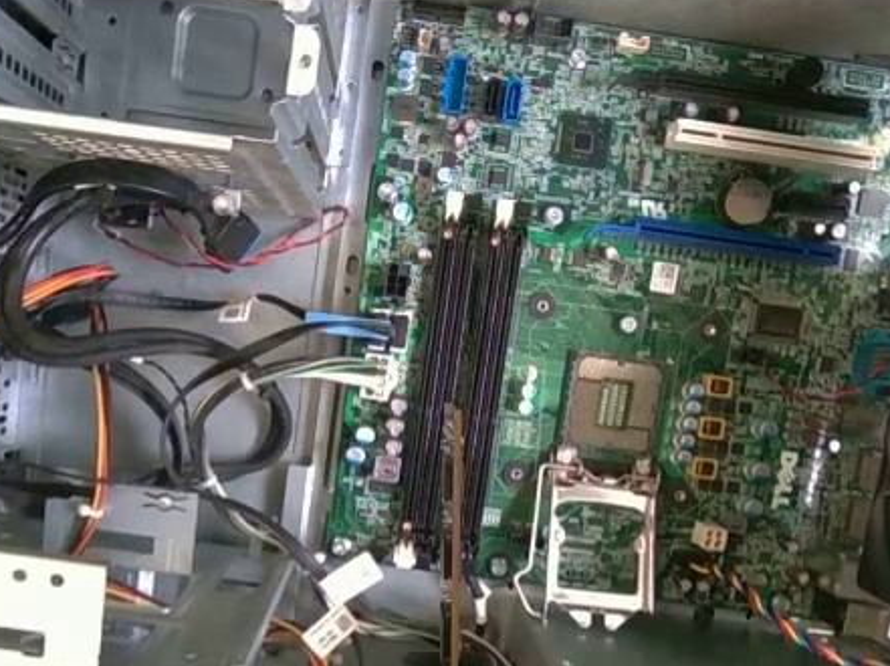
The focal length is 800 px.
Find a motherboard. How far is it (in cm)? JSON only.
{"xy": [644, 253], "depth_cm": 34.7}
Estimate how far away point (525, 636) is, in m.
0.336
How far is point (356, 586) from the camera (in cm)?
33.4
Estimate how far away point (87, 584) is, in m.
0.212
